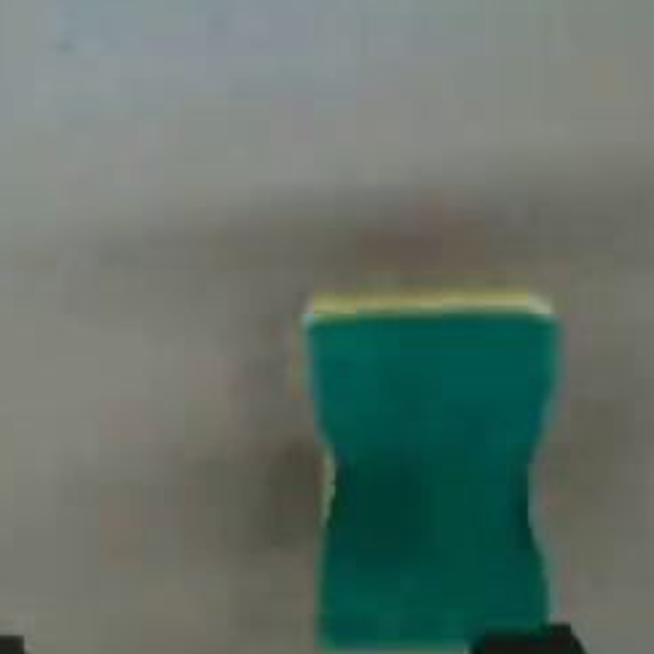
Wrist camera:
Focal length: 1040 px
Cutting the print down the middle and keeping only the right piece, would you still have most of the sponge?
Yes.
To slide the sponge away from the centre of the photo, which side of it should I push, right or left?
Left.
